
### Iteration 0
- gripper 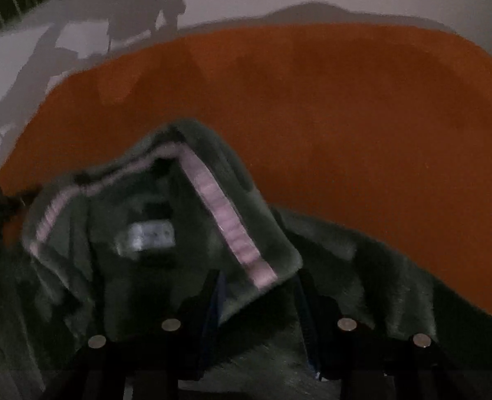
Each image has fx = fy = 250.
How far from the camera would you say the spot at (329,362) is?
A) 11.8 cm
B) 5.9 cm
B

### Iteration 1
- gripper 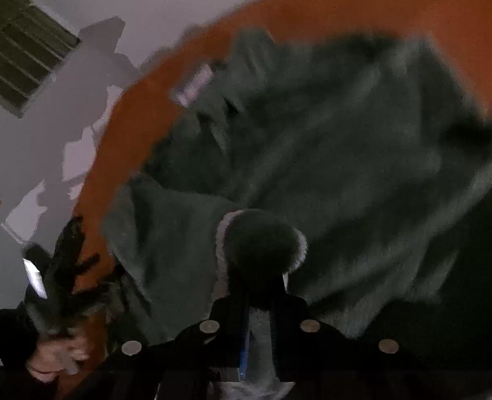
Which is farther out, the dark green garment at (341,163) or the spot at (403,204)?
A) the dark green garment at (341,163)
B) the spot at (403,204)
A
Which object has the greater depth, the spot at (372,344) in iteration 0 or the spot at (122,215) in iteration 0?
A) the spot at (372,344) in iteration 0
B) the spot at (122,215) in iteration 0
B
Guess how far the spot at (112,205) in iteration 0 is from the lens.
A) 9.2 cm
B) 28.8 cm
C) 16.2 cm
C

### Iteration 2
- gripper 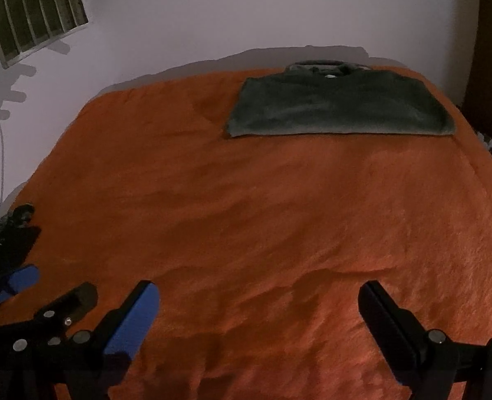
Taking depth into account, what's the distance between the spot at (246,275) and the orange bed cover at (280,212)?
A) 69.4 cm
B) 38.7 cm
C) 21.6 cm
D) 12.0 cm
D
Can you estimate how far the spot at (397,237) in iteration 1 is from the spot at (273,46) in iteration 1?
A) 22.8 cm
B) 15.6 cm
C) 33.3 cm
C
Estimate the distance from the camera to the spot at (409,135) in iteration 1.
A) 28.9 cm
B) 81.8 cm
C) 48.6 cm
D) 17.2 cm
D
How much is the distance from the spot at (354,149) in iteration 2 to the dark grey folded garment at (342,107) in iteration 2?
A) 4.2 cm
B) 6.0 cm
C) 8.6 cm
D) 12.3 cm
D
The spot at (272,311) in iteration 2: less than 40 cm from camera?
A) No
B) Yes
B
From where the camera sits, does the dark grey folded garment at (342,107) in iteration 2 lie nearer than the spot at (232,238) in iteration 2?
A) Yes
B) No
B
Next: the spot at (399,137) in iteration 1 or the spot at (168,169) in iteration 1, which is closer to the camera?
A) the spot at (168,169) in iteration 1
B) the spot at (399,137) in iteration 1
B
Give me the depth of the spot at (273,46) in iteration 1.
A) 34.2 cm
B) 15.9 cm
A
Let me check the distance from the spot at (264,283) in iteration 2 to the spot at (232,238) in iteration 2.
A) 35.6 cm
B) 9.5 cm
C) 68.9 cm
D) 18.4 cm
B
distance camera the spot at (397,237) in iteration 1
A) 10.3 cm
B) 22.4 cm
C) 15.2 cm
C
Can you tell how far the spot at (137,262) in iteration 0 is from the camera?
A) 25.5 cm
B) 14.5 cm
B
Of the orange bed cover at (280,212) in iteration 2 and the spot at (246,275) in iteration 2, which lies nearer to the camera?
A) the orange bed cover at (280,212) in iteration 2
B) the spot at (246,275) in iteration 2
B
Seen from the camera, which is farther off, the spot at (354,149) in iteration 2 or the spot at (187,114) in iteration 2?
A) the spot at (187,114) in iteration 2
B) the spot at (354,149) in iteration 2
A
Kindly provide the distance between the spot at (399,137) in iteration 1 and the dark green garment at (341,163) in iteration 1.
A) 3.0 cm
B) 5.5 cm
B
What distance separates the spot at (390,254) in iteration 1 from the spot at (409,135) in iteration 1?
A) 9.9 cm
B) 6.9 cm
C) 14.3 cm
A
